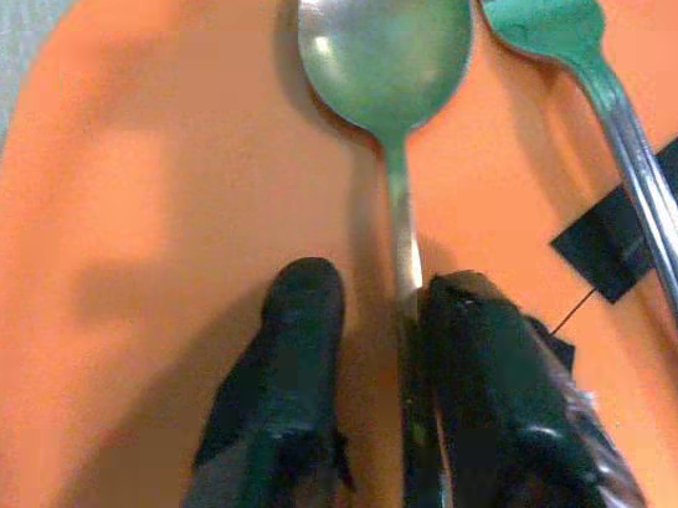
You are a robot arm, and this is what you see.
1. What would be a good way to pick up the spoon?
Pinch its handle from both sides
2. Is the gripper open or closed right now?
Open, at least partly
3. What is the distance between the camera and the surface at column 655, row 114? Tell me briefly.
In camera coordinates, the surface at column 655, row 114 has a depth of 115 millimeters.
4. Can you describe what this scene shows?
A metal spoon and another metal utensil, partly out of view, lie on an orange surface. Two dark gripper fingers reach in from the bottom, on either side of the spoon's handle. There are also some black patches on the orange surface at the right.
